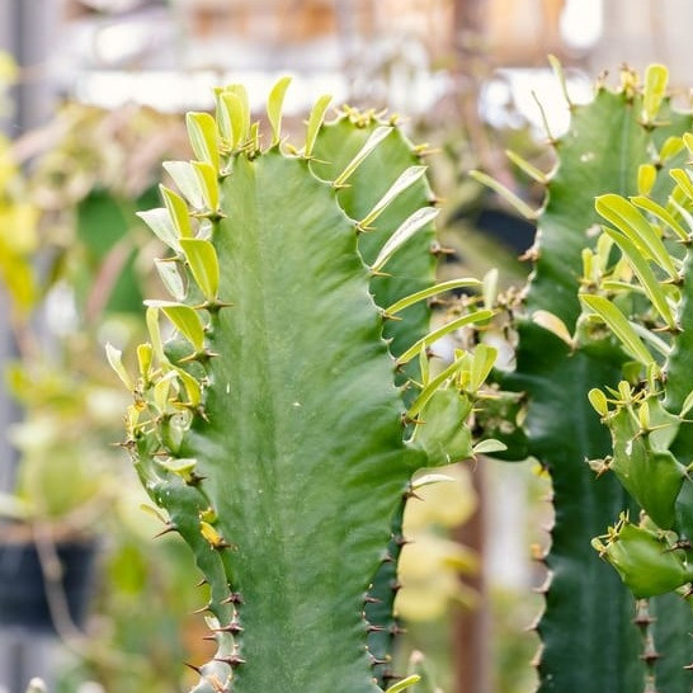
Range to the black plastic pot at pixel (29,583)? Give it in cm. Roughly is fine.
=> In this image, the depth of the black plastic pot at pixel (29,583) is roughly 240 cm.
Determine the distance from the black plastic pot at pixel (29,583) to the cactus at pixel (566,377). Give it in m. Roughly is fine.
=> The distance separating the black plastic pot at pixel (29,583) and the cactus at pixel (566,377) is roughly 1.33 m.
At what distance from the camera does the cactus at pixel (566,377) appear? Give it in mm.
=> The cactus at pixel (566,377) has a depth from the camera of 1241 mm.
